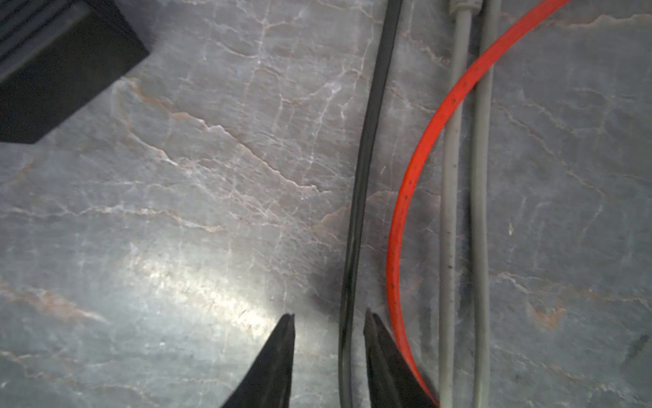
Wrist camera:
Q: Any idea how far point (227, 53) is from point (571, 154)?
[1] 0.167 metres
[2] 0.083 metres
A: 1
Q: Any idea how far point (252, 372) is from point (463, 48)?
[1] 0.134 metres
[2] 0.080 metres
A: 1
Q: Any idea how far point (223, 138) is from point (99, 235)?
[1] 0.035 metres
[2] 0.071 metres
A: 2
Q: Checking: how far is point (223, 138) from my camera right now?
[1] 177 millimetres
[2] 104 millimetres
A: 2
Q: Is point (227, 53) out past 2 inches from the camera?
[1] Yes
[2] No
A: 1
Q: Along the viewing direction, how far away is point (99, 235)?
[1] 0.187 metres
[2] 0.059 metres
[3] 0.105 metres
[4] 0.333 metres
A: 3
